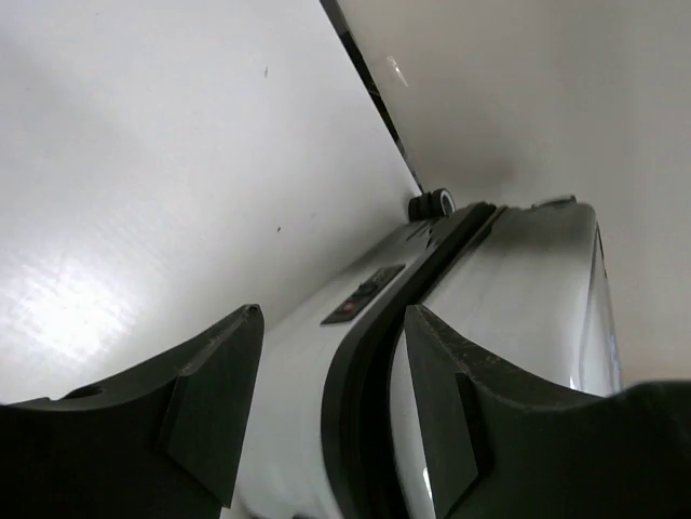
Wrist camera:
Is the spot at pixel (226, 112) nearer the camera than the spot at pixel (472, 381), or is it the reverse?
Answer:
The spot at pixel (472, 381)
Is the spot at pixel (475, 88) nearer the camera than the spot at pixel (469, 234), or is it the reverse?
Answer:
The spot at pixel (469, 234)
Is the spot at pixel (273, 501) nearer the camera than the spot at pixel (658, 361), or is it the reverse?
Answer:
The spot at pixel (273, 501)
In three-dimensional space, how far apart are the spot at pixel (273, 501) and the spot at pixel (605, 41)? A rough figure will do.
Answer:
52 cm
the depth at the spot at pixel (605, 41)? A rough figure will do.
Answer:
43 cm
